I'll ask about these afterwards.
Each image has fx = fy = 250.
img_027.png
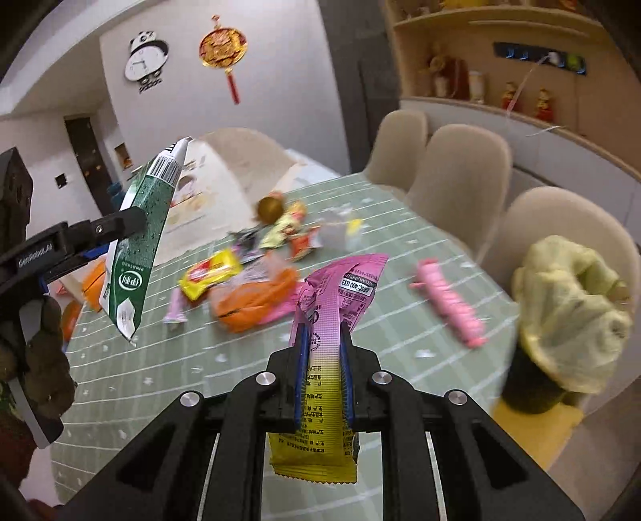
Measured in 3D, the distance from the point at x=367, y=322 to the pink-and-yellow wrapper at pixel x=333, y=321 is 0.215 metres.
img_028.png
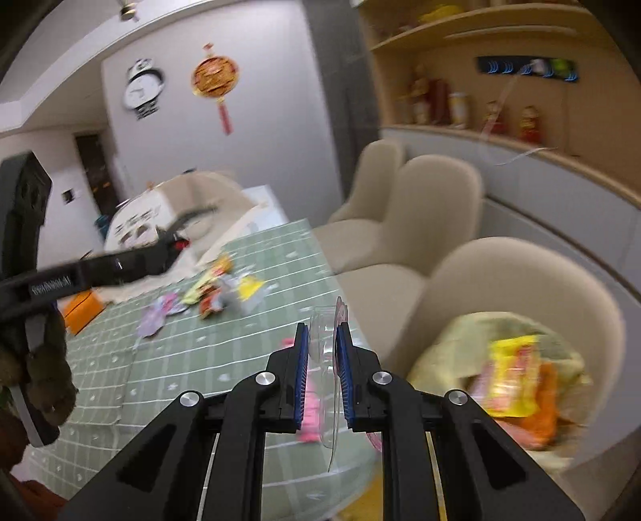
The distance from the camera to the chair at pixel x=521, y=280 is 0.261 metres.
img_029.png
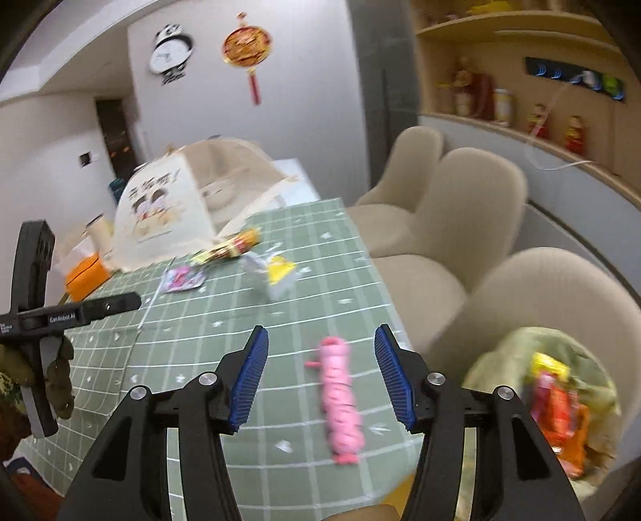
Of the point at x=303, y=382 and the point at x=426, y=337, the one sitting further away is the point at x=426, y=337.
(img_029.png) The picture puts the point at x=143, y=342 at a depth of 0.336 metres.
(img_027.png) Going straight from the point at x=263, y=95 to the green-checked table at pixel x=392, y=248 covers 1.854 metres.
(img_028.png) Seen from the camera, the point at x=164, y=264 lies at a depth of 0.160 metres.
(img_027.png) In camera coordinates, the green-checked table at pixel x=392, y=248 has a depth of 0.413 metres.
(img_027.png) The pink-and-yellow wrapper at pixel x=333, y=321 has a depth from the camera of 0.109 metres.
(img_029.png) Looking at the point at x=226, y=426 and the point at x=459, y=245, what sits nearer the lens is the point at x=226, y=426.
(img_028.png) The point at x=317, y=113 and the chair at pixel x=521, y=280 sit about 2.036 metres from each other.
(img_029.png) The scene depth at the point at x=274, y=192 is 0.746 metres.
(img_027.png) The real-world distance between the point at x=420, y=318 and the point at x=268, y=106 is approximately 1.983 metres.
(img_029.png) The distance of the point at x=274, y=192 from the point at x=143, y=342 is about 0.575 metres.
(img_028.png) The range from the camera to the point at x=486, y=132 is 0.739 metres.
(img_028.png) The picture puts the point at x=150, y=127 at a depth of 1.408 metres.
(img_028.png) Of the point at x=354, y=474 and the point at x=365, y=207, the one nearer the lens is the point at x=354, y=474.
